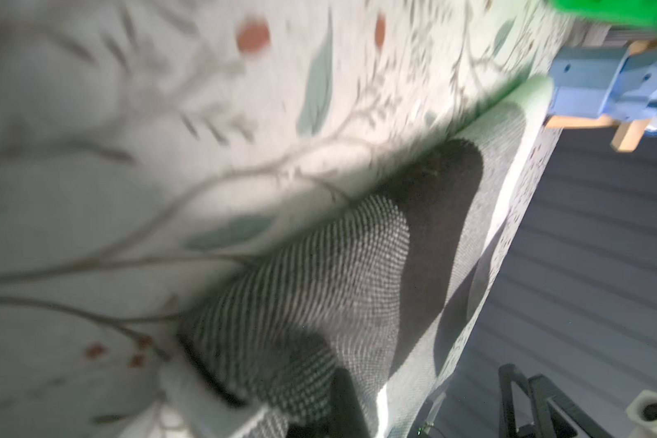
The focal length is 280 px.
Tell me the distance from the viewpoint to the basket located at (617, 7). Tell me briefly.

About 16.5 cm from the camera.

Quick one: lateral offset from the jaws to the basket located at (617, 7)? Tell me briefly.

17.6 cm right or so.

Where does the basket located at (617, 7) lie vertically with respect to the gripper's line of approach, according to the wrist camera? Tell me briefly.

Looks like 12.3 cm up.

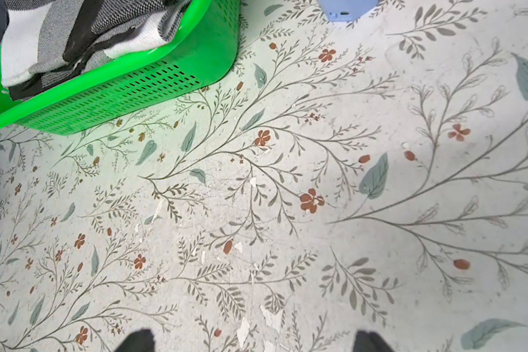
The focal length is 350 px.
Tell me the distance from the viewpoint to the basket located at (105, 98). Tell me briefly.

About 38.8 cm from the camera.

Quick one: lateral offset from the jaws to the basket? Tell me briefly.

17.6 cm left or so.

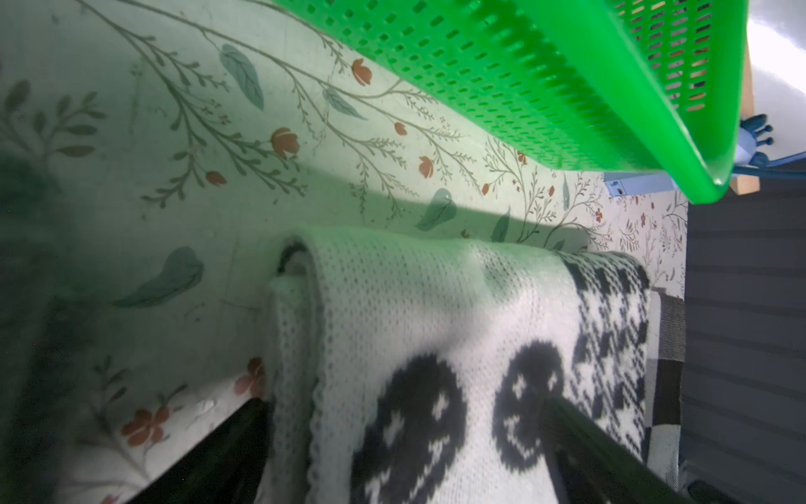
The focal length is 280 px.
Tell me the distance from the viewpoint to the basket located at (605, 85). Tell me briefly.

About 7.9 cm from the camera.

Quick one: lateral offset from the jaws to the basket? Tell me briefly.

5.7 cm right or so.

